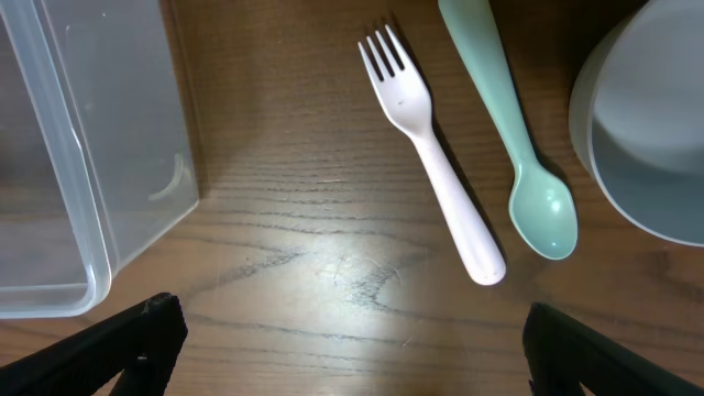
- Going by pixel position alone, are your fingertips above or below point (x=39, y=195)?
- The fingertips appear below point (x=39, y=195) in the image.
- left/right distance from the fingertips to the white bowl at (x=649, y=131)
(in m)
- Best guess: 0.157 m right.
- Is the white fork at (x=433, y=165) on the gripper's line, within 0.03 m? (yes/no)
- No
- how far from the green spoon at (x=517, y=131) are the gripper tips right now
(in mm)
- About 147 mm straight-line.
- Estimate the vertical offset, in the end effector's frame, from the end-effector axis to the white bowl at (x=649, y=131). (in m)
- Move 0.025 m up.
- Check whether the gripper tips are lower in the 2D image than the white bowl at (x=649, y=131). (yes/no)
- Yes.
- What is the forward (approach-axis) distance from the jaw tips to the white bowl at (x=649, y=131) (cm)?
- Close to 11.2 cm.
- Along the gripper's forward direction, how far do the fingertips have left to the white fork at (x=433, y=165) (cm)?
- Approx. 11.9 cm.
